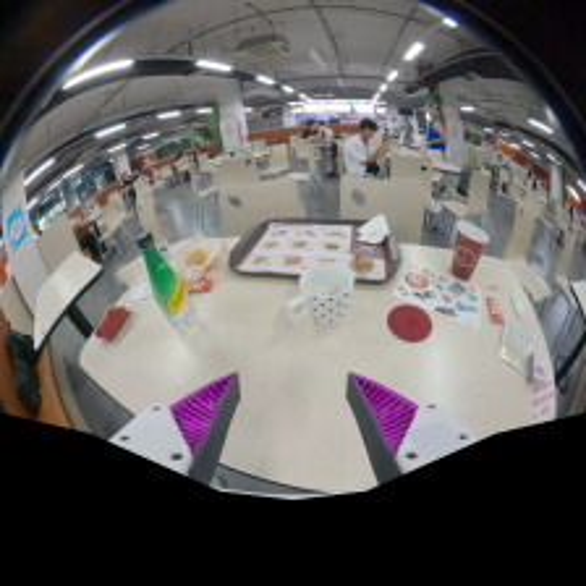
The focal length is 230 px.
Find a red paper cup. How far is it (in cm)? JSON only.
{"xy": [472, 241], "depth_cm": 37.0}
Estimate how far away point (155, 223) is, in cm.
124.9
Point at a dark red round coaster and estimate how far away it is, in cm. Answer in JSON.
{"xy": [406, 323], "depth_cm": 37.9}
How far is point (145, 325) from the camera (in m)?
0.450
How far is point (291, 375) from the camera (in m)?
0.337
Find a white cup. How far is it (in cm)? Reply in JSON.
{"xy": [328, 289], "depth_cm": 42.1}
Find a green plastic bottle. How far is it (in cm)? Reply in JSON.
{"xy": [168, 291], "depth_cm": 32.4}
